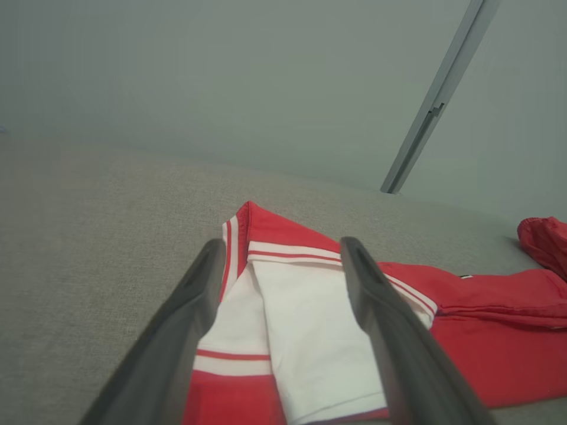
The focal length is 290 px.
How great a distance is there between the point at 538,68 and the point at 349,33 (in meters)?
0.512

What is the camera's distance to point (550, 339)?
0.258 meters

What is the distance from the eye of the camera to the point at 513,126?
0.786 meters

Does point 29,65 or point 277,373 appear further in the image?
point 29,65

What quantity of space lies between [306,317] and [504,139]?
913mm

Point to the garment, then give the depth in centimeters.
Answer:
(501, 330), 24.9 centimeters

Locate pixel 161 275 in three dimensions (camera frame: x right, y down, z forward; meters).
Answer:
(-0.095, 0.050, 0.224)

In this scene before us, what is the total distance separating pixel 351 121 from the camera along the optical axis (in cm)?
71.7

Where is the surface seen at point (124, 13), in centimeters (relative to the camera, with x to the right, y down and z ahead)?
(-29.0, -36.5, 53.5)

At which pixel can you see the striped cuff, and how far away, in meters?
(232,360), 0.170 meters

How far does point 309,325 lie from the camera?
19.2cm

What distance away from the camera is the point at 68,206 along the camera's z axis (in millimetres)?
266

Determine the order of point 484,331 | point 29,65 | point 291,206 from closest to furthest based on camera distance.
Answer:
point 484,331 < point 291,206 < point 29,65

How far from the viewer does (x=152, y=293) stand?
21.0 cm

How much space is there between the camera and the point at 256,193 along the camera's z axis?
14.60 inches

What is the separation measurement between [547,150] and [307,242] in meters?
0.992

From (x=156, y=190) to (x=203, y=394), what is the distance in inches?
9.27

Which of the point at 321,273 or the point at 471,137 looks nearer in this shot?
the point at 321,273

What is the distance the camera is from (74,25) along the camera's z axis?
0.530 m
